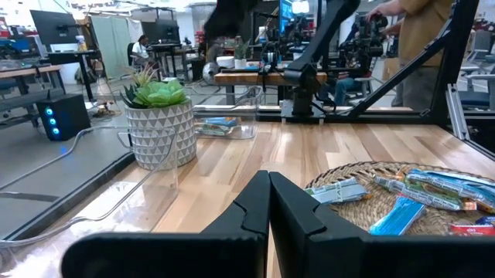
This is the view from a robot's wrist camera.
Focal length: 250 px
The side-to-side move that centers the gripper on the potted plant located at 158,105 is 17.8 cm left.
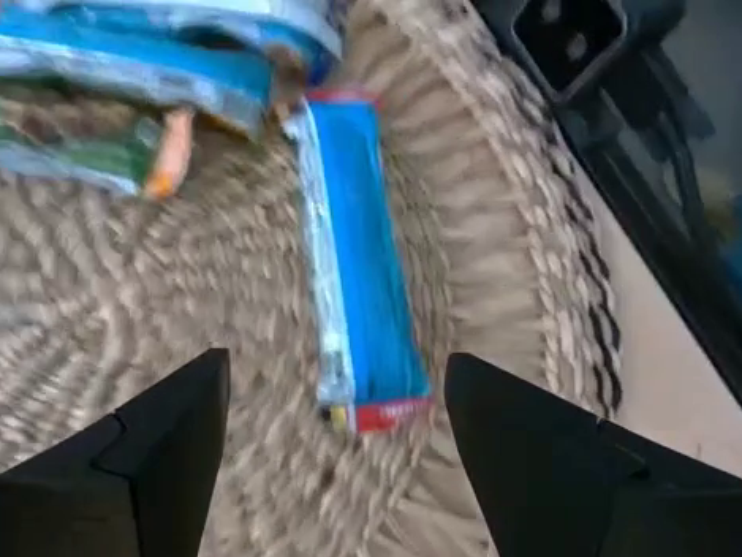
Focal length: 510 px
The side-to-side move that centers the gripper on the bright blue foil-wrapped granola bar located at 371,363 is 1.3 cm right.
